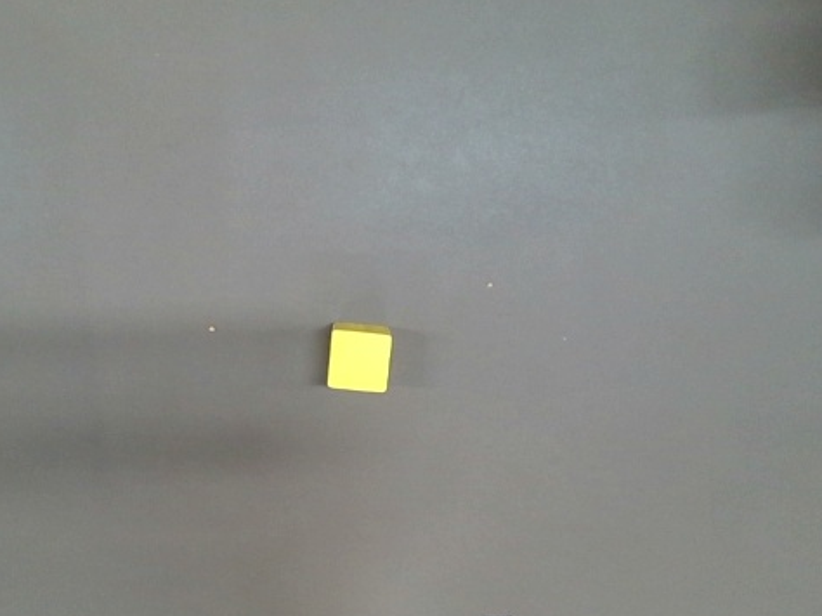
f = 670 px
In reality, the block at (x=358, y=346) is five centimetres wide.
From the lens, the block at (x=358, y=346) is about fifty-five centimetres away.
